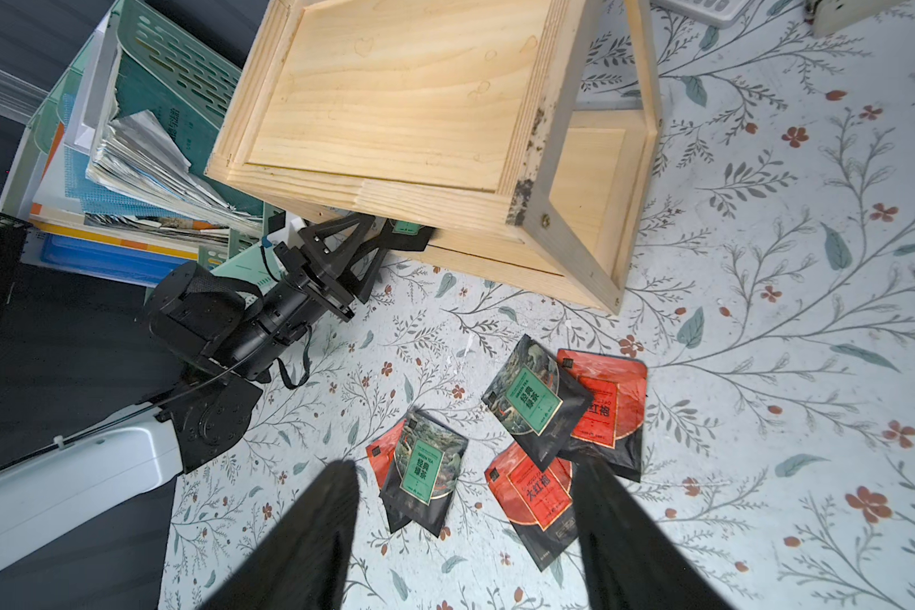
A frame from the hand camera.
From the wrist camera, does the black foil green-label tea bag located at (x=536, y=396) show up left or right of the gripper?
right
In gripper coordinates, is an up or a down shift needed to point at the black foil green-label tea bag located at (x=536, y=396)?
down
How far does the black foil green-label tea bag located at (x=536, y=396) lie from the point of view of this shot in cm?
36.1 centimeters
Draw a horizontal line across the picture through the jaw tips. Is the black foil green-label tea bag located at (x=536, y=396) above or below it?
above
